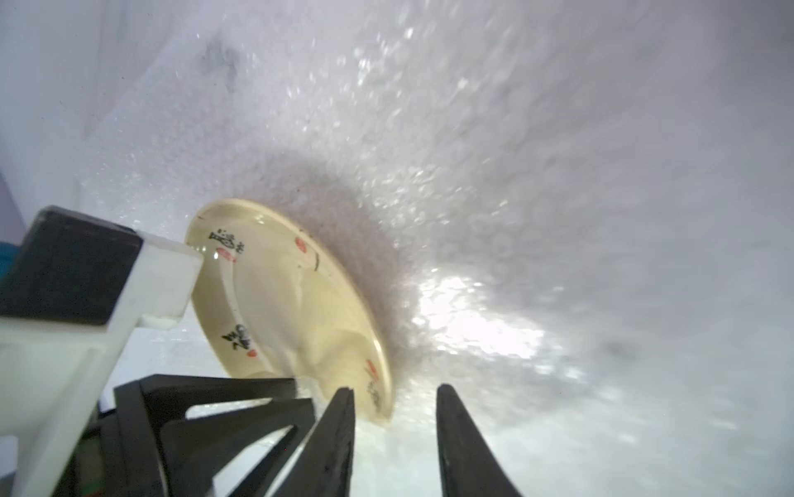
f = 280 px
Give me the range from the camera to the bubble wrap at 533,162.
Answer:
3.8 inches
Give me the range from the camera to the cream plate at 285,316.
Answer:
6.7 inches
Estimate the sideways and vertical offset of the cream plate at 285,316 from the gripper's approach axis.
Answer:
left: 2.6 inches, down: 0.9 inches
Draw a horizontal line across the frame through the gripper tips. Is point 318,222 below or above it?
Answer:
above
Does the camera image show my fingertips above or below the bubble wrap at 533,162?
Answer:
below
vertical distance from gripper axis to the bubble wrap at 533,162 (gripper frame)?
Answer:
up: 2.7 inches
